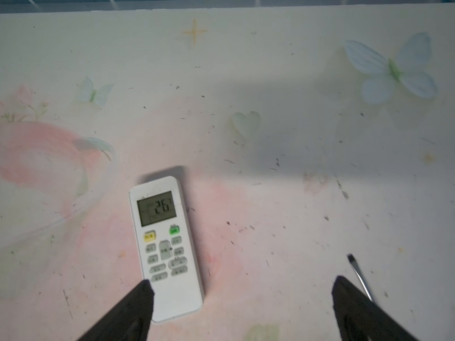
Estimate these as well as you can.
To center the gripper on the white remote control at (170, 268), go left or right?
left
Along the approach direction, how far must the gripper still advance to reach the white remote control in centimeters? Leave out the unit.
7.7
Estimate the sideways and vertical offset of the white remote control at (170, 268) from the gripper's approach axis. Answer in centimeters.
left: 7.0, down: 7.8
